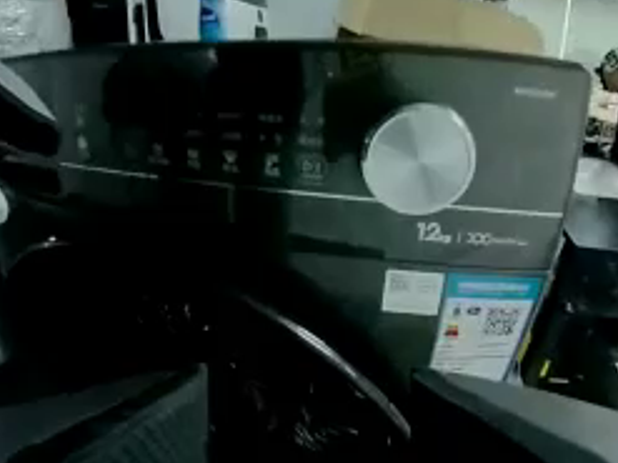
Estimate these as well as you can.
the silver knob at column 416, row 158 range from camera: 206 millimeters
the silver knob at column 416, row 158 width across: 65 millimeters
